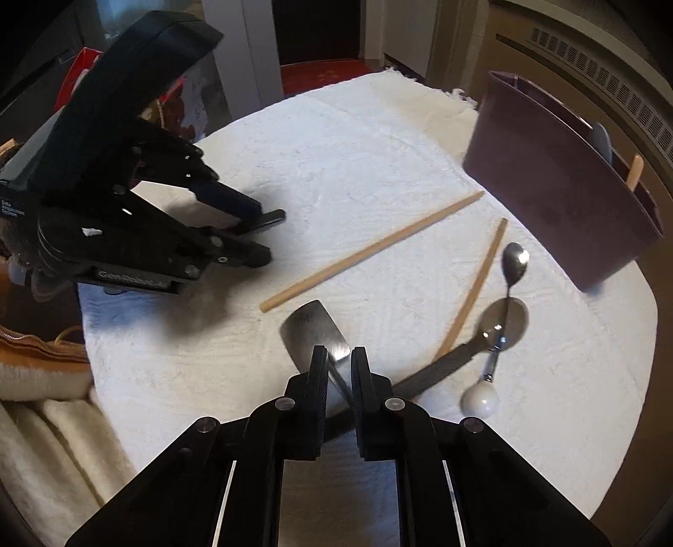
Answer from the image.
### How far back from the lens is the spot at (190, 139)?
~0.569 m

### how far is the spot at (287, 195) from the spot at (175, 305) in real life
~0.121 m

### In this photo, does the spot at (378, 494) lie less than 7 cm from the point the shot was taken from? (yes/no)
no

